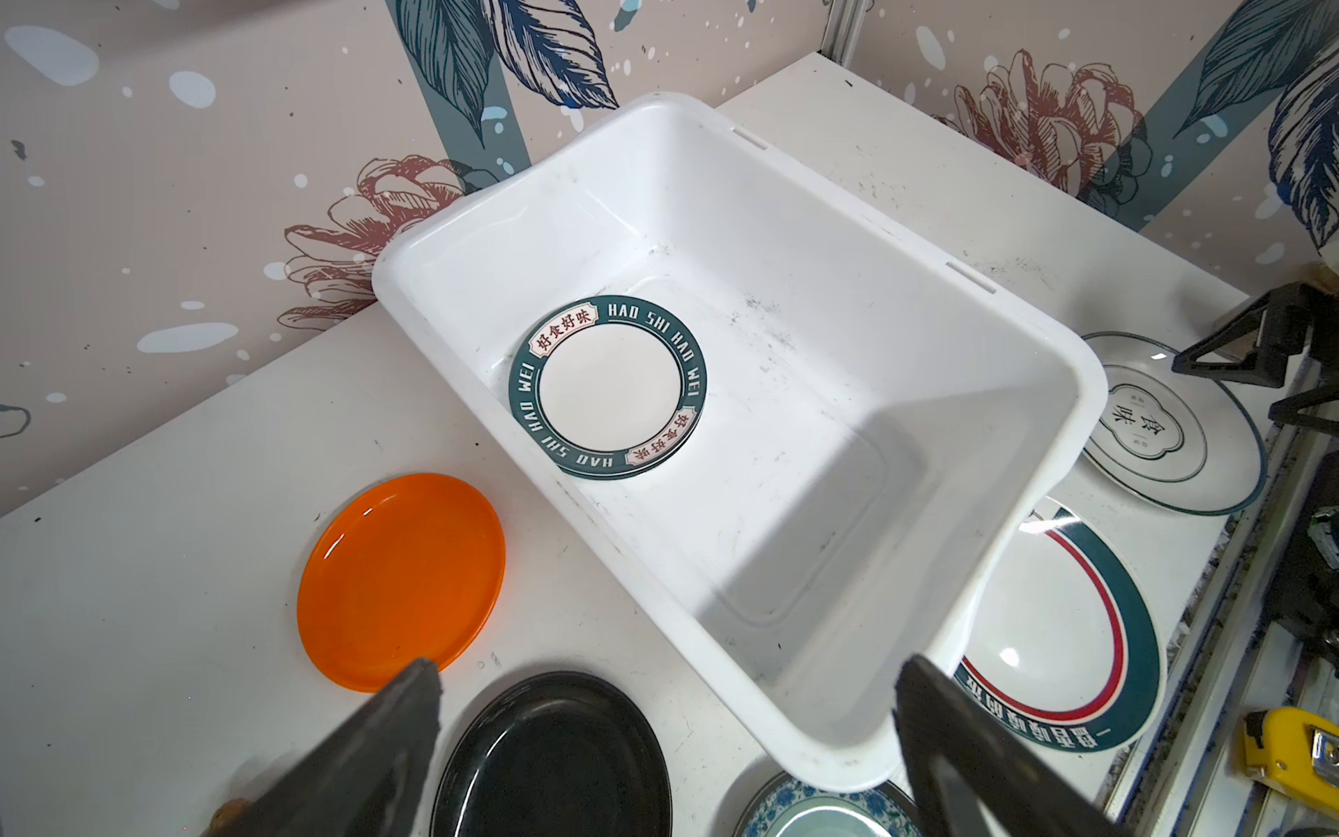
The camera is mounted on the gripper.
**Between the orange plate seen at (402, 577) and the white plastic bin seen at (904, 405), which one has the shorter length in reality? Format: JSON**
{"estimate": "orange plate"}

**The orange plate seen at (402, 577) is where the white plastic bin seen at (904, 405) has to end up. Which way does it move, left or right? Format: JSON**
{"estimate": "left"}

**To get to the white plastic bin seen at (904, 405), must the black plate seen at (555, 765) move right or left in the picture? Format: JSON**
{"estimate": "right"}

**The orange plate seen at (402, 577) is the target. Which way does the top white plate seen at (1174, 440) have to move in the image to reach it, right or left? Format: JSON**
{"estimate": "left"}

**which way does the black plate seen at (555, 765) move in the image to get to the orange plate seen at (402, 577), up or down? Format: JSON**
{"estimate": "up"}

**Quick one: in the image, is the black plate seen at (555, 765) down or up from the top white plate seen at (1174, 440)? Format: JSON**
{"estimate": "down"}

